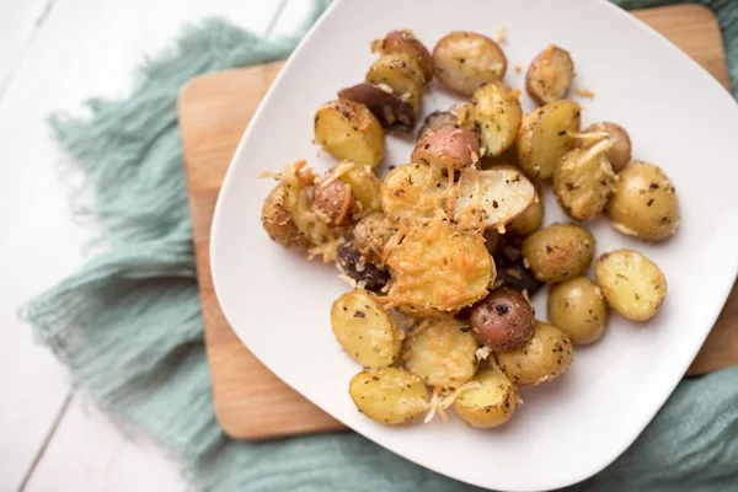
**How long is the halved potato at (389, 395) physically?
(A) 1.8 cm
(B) 3.8 cm
(C) 0.8 cm**
B

**how wide is the halved potato at (389, 395), more than 1.3 cm?
(A) No
(B) Yes**
B

**how wide the roasted baby potato at (438, 268) is?
(A) 4.0 cm
(B) 2.1 cm
(C) 7.8 cm**
A

